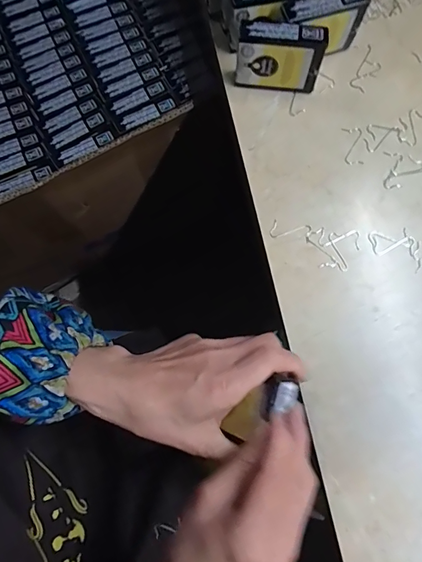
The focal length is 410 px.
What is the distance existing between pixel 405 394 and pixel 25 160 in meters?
0.43

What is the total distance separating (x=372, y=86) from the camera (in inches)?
15.24

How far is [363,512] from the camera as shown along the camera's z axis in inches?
12.16

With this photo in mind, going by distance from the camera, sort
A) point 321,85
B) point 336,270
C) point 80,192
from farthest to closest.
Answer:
point 80,192 > point 321,85 > point 336,270

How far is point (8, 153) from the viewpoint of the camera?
0.44 meters

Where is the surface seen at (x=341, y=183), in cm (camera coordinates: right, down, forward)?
(11.6, -8.8, 36.6)

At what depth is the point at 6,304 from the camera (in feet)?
0.97

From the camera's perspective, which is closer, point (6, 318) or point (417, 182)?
point (6, 318)

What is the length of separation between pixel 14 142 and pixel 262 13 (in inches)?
11.29

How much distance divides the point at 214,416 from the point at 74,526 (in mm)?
210

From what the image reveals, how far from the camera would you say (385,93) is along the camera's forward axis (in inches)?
15.14

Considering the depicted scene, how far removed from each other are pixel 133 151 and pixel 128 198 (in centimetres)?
12.2

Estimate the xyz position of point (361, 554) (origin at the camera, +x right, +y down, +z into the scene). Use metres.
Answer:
(0.111, 0.202, 0.302)

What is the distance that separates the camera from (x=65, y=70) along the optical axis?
46.1cm

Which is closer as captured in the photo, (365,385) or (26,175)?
(365,385)

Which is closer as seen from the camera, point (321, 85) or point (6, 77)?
point (321, 85)

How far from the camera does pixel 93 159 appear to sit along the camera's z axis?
1.426 feet

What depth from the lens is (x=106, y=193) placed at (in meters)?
0.53

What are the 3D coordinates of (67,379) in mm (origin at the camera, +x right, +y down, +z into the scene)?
(-100, 69, 285)

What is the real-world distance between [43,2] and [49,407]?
0.47 m

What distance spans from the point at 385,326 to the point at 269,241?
0.389ft

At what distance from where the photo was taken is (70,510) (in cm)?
38.6

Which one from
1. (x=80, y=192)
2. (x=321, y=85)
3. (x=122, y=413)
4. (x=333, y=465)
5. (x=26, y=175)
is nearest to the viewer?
(x=122, y=413)
